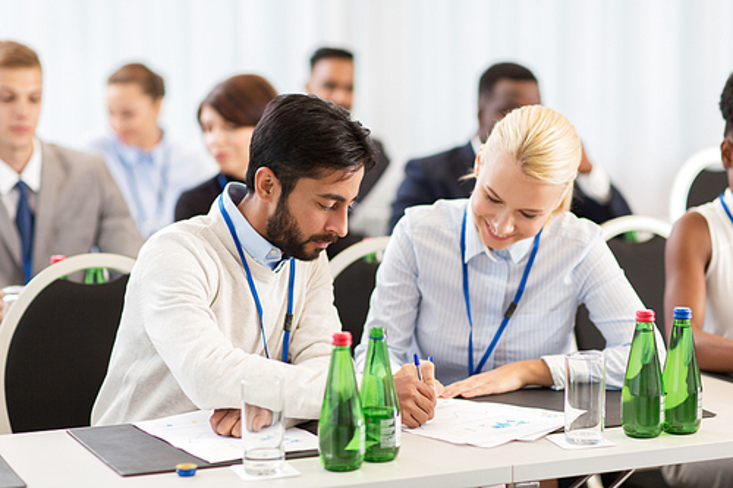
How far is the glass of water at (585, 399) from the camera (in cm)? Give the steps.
Opposite edges: (584, 351), (584, 445)
Physical span ~ 15.1 cm
Apparent span = 445 - 351 = 94 px
Focal length ~ 1740 px
Depth = focal length * physical span / apparent span = 1740 * 15.1 / 94 = 279.5 cm
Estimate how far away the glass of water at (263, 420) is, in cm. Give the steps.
Opposite edges: (263, 376), (263, 476)
Physical span ~ 14.9 cm
Apparent span = 476 - 376 = 100 px
Depth = focal length * physical span / apparent span = 1740 * 14.9 / 100 = 259.3 cm
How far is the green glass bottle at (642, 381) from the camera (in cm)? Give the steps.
Opposite edges: (642, 309), (642, 438)
Physical span ~ 20.8 cm
Apparent span = 438 - 309 = 129 px
Depth = focal length * physical span / apparent span = 1740 * 20.8 / 129 = 280.6 cm
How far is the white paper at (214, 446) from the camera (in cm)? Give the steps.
Opposite edges: (150, 420), (316, 451)
Physical span ~ 27.3 cm
Apparent span = sqrt((316 - 150)**2 + (451 - 420)**2) = 169 px
Depth = focal length * physical span / apparent span = 1740 * 27.3 / 169 = 281.1 cm
